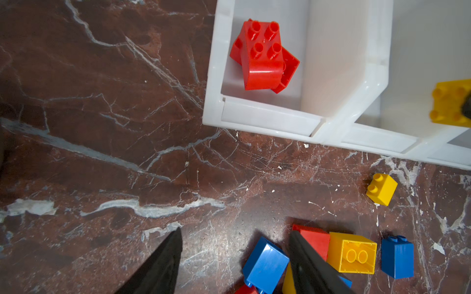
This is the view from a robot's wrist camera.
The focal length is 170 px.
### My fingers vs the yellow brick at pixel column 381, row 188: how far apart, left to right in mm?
right: 182 millimetres

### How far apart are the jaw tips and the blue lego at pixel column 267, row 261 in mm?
99 millimetres

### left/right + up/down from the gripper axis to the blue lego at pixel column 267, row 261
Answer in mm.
right: 34 millimetres / down: 84 millimetres

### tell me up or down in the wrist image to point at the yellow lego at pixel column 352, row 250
down

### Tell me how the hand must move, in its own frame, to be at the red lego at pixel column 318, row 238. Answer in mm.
right: 93 millimetres / down: 78 millimetres / forward: 57 millimetres

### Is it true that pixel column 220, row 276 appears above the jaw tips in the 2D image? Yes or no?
no

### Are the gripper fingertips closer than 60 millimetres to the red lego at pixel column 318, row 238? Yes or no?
no

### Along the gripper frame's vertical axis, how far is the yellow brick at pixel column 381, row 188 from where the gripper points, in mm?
down: 47 millimetres

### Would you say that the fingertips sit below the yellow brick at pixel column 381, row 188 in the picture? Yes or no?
yes

